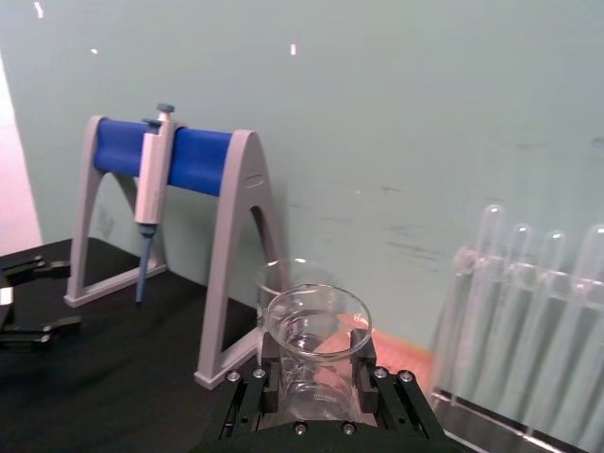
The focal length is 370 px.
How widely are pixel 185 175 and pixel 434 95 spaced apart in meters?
0.28

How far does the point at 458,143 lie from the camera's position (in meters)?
0.35

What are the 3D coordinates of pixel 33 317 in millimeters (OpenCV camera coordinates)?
(-375, 128, 519)

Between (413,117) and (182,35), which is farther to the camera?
(182,35)

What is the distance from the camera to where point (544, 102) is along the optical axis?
11.87 inches

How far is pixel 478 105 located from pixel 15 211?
1.08 metres

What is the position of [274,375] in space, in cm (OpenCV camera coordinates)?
(-1.0, 5.6, 14.0)

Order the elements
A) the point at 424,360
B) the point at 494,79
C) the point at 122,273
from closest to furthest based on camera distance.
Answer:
the point at 494,79 → the point at 424,360 → the point at 122,273

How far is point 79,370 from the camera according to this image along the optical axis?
0.42 metres

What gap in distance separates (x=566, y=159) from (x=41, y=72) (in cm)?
92.9

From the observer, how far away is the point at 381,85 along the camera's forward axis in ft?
1.23

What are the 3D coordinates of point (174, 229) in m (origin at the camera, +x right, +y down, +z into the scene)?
(-0.217, 0.005, 0.642)

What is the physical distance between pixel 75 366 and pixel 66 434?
10.0cm

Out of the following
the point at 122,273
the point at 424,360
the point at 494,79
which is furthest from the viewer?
the point at 122,273

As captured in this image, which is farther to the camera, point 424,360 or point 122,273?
point 122,273

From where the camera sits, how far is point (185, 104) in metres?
0.55

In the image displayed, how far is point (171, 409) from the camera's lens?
0.38m

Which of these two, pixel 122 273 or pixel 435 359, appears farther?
pixel 122 273

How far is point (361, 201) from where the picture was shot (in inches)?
16.61

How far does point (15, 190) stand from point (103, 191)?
37.3 centimetres

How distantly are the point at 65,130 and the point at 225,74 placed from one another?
487 mm

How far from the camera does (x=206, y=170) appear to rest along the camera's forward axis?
408 millimetres

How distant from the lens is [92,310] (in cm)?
54.2
